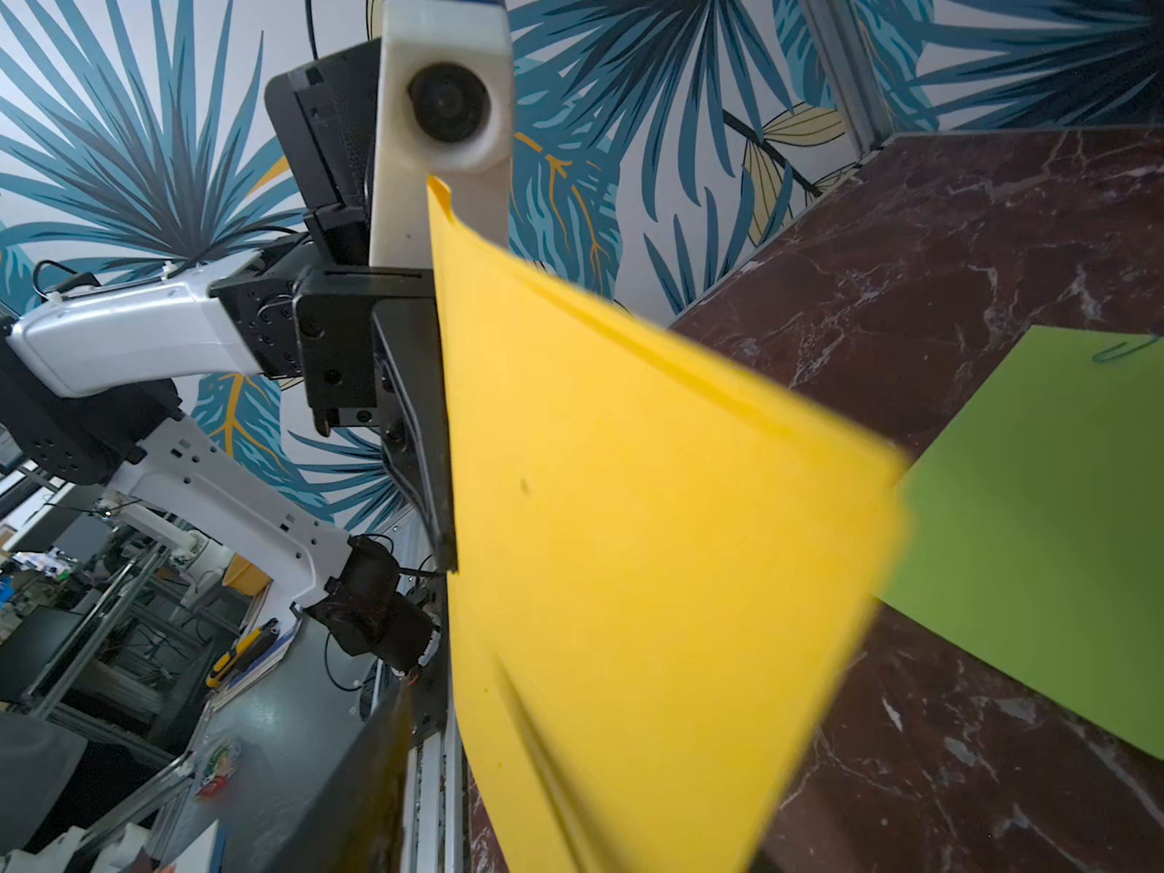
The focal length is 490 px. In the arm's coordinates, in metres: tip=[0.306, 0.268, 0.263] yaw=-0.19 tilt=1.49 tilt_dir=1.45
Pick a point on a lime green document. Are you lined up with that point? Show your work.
Lime green document: at (1074, 528)
Going straight down, the gripper lands: below the image
Gap right in the image ≈ 0.185 m
Gap up in the image ≈ 0.140 m
Image right, in the arm's axes = (cos(yaw), sin(yaw)) = (cos(-0.19), sin(-0.19)) = (0.982, -0.189)
Image up, in the arm's axes = (-sin(yaw), cos(yaw)) = (0.189, 0.982)
Move = gap right · image right + gap up · image up = 0.185 · (0.982, -0.189) + 0.140 · (0.189, 0.982) = (0.208, 0.103) m
Goal = tip + move = (0.306, 0.268) + (0.208, 0.103) = (0.514, 0.371) m
Distance to move = √(0.208² + 0.103²) = 0.232 m
Lined up (within 0.02 m)? 0.232 ≥ 0.02, so no
